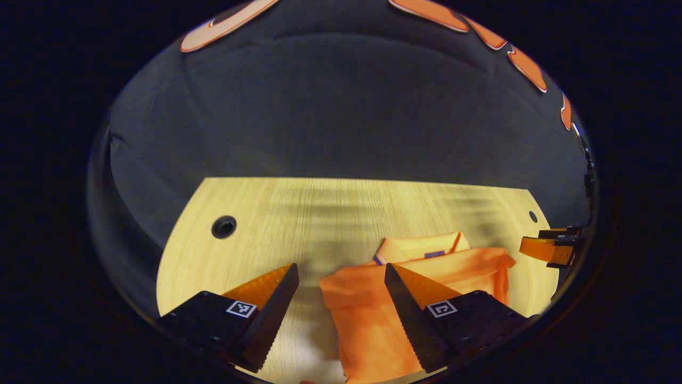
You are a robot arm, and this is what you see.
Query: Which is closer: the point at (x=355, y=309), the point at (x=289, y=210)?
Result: the point at (x=355, y=309)
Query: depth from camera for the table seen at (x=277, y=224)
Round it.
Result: 0.27 meters
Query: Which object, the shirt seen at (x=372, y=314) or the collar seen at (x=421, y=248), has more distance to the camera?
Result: the collar
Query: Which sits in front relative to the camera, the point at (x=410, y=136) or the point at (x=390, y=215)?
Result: the point at (x=410, y=136)
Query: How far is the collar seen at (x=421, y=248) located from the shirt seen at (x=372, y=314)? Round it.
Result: 0.13 meters
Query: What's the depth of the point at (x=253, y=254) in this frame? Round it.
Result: 0.23 meters
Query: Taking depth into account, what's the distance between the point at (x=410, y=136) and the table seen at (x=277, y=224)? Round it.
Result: 0.28 meters
